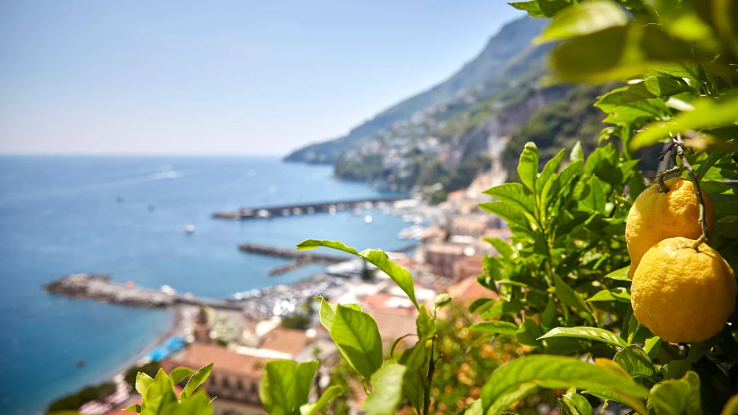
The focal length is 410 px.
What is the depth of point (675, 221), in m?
0.379
